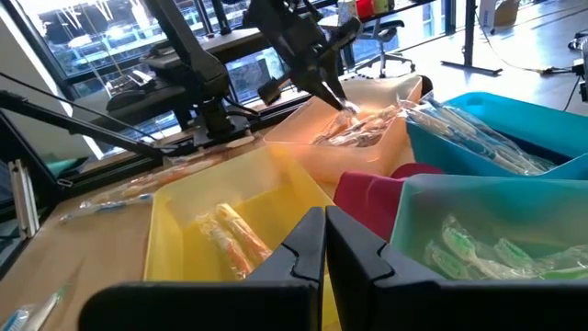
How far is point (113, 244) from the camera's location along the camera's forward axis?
0.430m

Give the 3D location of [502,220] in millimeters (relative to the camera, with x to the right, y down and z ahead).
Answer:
(185, 50, 269)

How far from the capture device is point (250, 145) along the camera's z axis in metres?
0.606

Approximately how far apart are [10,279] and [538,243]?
0.648 m

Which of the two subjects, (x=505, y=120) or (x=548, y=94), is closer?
(x=505, y=120)

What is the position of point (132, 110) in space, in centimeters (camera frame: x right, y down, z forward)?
(-51.9, -16.9, 91.4)

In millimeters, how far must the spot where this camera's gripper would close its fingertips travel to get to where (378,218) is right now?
209

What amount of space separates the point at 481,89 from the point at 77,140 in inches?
156.54

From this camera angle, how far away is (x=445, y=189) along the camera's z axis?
27.9 centimetres

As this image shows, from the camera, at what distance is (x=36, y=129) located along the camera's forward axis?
2.923 metres

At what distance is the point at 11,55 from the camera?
102.64 inches

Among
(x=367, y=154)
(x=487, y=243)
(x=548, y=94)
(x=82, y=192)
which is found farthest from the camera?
(x=548, y=94)

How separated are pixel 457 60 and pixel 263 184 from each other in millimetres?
3542

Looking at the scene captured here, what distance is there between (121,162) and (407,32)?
12.974ft

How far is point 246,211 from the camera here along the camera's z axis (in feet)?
1.371

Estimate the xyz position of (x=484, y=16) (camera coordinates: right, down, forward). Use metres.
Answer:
(2.400, -1.939, 3.819)

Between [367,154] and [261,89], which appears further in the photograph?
[261,89]

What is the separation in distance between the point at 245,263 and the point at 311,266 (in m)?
0.282

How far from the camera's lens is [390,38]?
3311 mm

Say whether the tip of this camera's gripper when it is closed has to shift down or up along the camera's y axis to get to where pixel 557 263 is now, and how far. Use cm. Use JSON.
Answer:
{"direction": "down", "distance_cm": 5.7}

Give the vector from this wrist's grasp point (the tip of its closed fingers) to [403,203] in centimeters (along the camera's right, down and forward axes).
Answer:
(8.3, 1.6, 15.9)

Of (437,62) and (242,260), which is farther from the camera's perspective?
(437,62)

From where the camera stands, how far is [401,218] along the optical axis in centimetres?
25.5

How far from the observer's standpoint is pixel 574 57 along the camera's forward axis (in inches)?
101.36

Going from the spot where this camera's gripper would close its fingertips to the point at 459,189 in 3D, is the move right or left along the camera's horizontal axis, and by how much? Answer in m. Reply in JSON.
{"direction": "right", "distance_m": 0.138}

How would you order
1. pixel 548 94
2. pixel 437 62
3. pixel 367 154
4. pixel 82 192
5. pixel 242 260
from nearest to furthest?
1. pixel 242 260
2. pixel 367 154
3. pixel 82 192
4. pixel 548 94
5. pixel 437 62

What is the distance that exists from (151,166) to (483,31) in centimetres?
428.5
